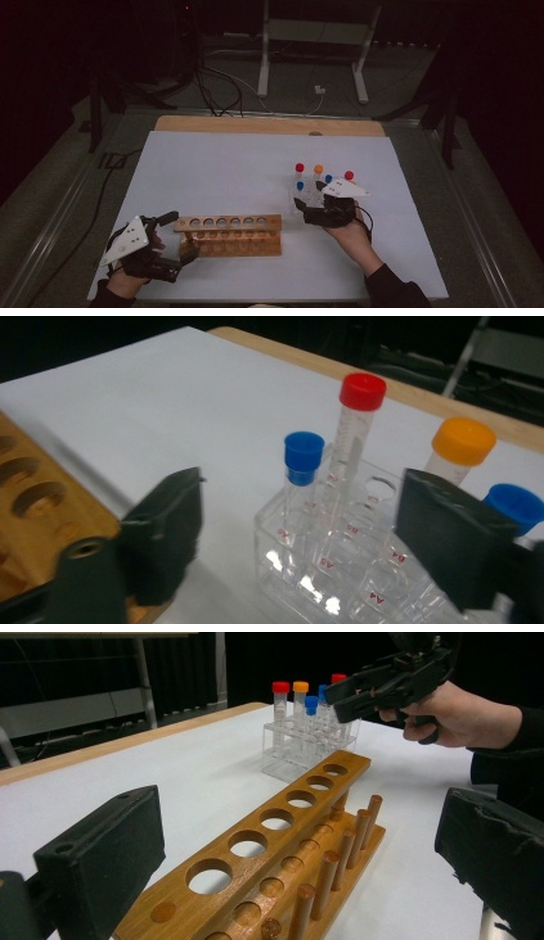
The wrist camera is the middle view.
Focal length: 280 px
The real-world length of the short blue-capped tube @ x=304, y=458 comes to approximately 23 millimetres.
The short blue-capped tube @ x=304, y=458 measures 14 millimetres across.
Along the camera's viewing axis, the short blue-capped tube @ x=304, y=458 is 111 millimetres out.
